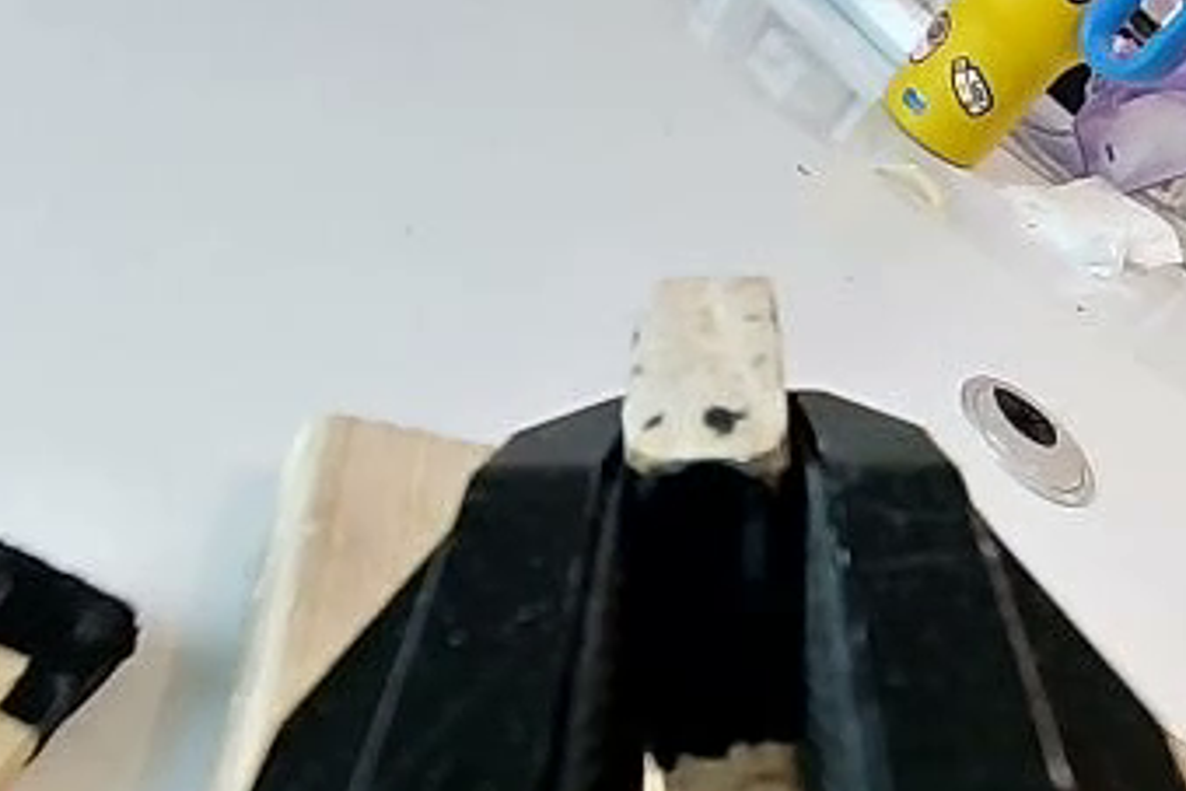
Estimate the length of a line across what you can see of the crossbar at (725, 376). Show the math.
Actual size ≈ 1.2 cm
Endpoints: (631, 376), (785, 376)
Apparent size = 785 - 631 = 154 px
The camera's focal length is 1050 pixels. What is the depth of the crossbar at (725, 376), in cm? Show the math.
Distance = focal length × actual size / apparent size = 1050 × 1.2 / 154 = 8.2 cm
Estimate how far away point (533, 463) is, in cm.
7.9
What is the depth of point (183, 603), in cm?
17.0
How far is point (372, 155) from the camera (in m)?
0.287
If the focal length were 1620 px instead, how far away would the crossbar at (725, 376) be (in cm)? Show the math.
Distance = focal length × actual size / apparent size = 1620 × 1.2 / 154 = 12.6 cm
